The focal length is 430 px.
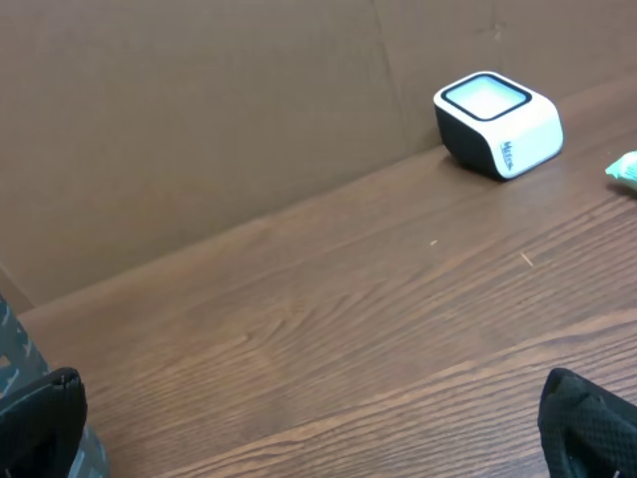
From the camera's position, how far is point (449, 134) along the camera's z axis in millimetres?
528

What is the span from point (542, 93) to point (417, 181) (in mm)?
235

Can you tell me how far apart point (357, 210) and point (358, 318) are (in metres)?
0.200

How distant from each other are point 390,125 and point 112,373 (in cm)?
46.5

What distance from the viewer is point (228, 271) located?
526 mm

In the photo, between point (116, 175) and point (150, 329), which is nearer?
point (150, 329)

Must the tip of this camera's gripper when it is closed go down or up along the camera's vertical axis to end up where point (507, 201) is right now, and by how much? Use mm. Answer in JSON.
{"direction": "up", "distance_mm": 72}

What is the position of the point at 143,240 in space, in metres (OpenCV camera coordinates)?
(-0.266, 0.003, 0.648)

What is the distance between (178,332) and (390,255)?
0.776 ft

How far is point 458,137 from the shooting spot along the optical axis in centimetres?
50.9

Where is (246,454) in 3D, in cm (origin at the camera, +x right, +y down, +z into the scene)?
(-5.0, 14.9, 29.5)

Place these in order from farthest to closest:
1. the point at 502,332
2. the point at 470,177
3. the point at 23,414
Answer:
the point at 470,177
the point at 502,332
the point at 23,414

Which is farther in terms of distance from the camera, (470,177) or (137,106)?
(137,106)

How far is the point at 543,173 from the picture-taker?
1.523 ft

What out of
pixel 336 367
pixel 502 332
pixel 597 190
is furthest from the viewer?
pixel 597 190

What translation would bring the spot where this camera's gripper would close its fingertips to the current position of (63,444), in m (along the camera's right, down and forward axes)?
(-0.049, 0.008, -0.009)

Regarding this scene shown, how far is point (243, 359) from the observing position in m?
0.379

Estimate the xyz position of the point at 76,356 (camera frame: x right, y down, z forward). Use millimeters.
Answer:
(-279, 135, 484)

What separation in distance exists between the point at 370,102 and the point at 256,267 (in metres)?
0.275

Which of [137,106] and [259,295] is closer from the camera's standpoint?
[259,295]

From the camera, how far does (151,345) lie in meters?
0.449

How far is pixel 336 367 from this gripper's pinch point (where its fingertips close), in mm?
248

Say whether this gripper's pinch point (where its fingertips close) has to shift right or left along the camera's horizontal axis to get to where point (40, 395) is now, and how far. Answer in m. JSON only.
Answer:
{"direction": "left", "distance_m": 0.050}

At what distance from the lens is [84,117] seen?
55.8 centimetres

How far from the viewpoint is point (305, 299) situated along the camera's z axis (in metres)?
0.422

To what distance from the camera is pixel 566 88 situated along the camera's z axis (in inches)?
24.07

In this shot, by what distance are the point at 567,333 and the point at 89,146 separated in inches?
23.14
